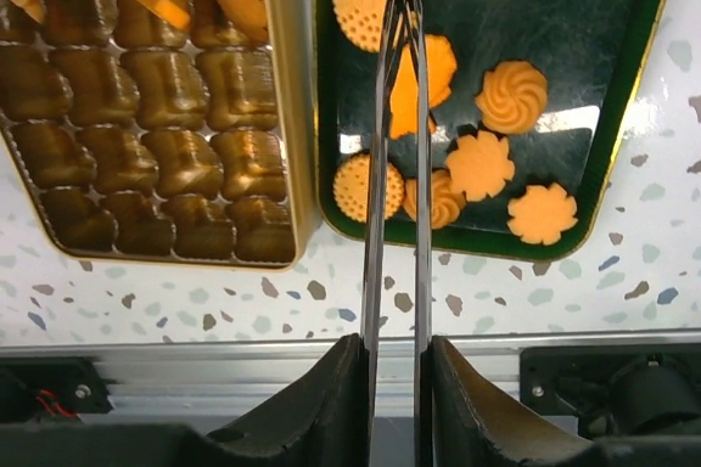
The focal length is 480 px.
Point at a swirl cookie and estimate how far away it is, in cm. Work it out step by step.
Position in the image: (512, 99)
Edges: (511, 61), (511, 133)
Span in pixels = 133 - 61 = 72 px
Actual span ≈ 4.0 cm
Depth = focal length × actual span / span in pixels = 480 × 4.0 / 72 = 26.7 cm
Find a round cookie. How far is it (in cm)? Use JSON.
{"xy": [353, 175], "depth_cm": 31.5}
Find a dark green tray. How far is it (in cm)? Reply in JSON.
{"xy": [588, 39], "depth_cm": 26.9}
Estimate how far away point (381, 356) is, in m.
0.417
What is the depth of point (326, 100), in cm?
29.4
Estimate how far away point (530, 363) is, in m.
0.390
